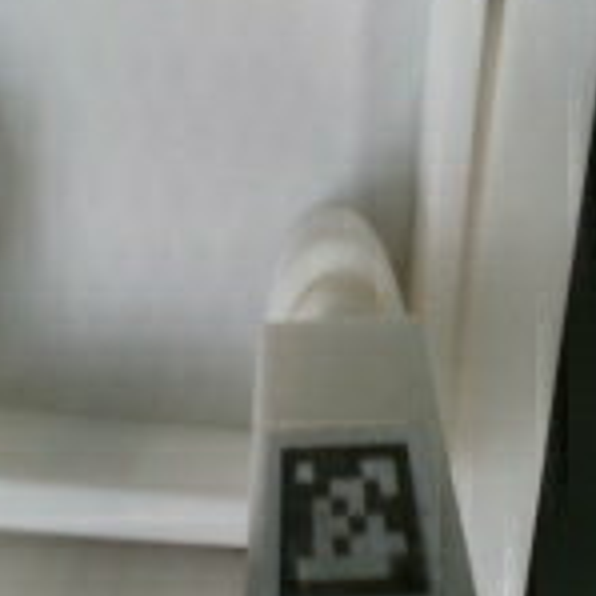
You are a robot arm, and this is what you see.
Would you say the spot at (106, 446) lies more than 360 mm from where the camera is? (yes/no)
no
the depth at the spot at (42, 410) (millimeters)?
166 mm
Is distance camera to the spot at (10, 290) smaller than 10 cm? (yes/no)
no
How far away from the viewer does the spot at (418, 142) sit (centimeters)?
15.6 cm
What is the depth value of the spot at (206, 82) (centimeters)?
15.4 cm
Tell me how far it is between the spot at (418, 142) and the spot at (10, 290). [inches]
4.1 in
